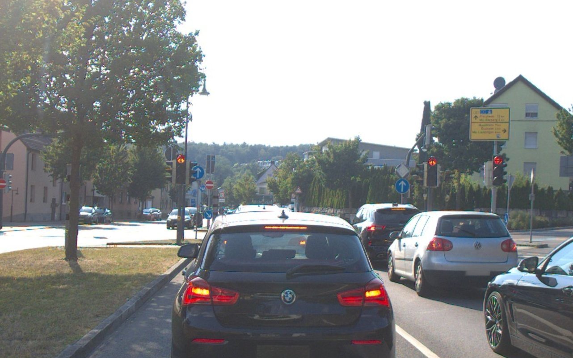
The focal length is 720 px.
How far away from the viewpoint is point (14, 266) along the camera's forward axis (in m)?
16.2

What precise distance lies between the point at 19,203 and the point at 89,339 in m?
56.6

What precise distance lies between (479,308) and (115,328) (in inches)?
222

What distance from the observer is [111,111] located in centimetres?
1547

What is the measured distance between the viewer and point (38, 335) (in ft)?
24.7

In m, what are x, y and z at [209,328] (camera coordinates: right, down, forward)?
(-0.54, 1.00, 5.04)

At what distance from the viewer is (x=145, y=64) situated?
15.6 m

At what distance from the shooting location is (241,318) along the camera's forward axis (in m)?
5.04

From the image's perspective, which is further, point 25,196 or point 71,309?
point 25,196

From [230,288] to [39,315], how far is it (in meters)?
4.66

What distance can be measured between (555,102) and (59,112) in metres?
61.3

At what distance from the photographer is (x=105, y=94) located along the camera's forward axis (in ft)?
49.3

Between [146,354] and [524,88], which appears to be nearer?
[146,354]

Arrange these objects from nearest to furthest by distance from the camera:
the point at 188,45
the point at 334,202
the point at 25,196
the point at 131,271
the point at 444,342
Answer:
1. the point at 444,342
2. the point at 131,271
3. the point at 188,45
4. the point at 25,196
5. the point at 334,202

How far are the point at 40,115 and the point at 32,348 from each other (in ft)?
31.2

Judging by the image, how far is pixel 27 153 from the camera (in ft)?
198

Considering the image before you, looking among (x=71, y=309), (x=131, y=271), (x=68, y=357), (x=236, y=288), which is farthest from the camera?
(x=131, y=271)

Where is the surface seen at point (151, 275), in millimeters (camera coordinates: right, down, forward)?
(-2713, 1854, 14398)

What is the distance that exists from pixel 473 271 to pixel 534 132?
61.9 m

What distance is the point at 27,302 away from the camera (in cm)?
1017

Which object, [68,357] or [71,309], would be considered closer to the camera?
[68,357]

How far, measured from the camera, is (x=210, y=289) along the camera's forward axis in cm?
534

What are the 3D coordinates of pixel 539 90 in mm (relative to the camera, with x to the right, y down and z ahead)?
(24146, -8066, 70326)
